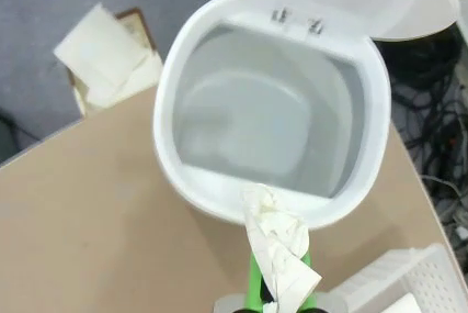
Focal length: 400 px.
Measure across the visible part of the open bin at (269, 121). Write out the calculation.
Physical size ~ 13.2 cm
Edge pixels: (178, 33), (389, 124)
Size in the image = sqrt((389 - 178)**2 + (124 - 33)**2) = 230 px
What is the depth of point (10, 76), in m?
1.072
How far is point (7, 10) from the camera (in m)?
1.083
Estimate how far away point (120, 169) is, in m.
0.317
